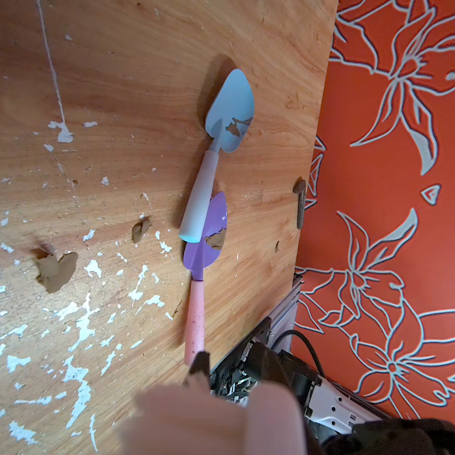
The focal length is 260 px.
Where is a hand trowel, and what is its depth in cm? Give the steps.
Pixel: (231, 111)
Edge pixels: (179, 233), (246, 78)
Span in the image = sqrt((246 - 179)**2 + (233 - 78)**2) = 169 px
Real span ~ 19.9 cm
Distance = focal length * real span / span in the image = 260 * 19.9 / 169 = 30.6 cm
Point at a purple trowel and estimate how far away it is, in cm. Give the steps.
Pixel: (203, 251)
Edge pixels: (185, 348), (213, 196)
Span in the image = sqrt((213 - 185)**2 + (348 - 196)**2) = 155 px
Real span ~ 18.5 cm
Distance = focal length * real span / span in the image = 260 * 18.5 / 155 = 31.0 cm
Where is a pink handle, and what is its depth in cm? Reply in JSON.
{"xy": [195, 311], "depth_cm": 32.8}
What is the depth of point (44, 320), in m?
0.20
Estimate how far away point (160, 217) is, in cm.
27.5
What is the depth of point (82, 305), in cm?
22.3
